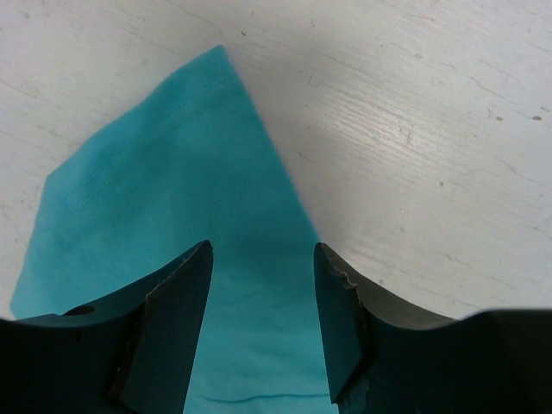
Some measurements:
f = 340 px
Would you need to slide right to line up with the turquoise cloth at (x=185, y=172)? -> No.
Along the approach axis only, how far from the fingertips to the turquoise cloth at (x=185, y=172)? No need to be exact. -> About 28 mm.
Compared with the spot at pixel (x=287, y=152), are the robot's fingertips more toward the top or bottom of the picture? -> Bottom.
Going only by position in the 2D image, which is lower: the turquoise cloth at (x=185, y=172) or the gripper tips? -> The gripper tips.
